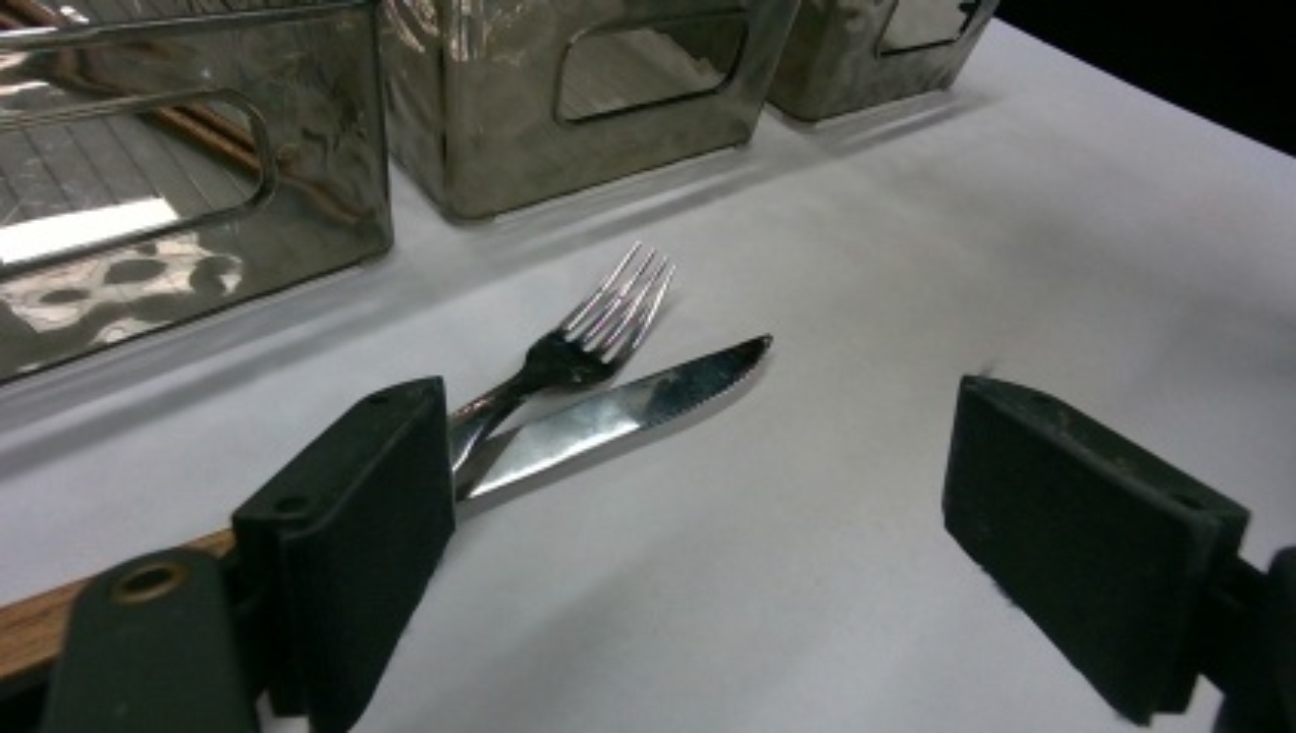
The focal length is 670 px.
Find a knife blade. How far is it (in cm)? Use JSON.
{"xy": [646, 404], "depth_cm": 18.3}
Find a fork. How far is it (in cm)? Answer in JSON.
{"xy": [582, 352], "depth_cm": 19.3}
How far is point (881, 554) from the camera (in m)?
0.170
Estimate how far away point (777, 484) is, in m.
0.178
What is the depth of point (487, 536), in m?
0.153
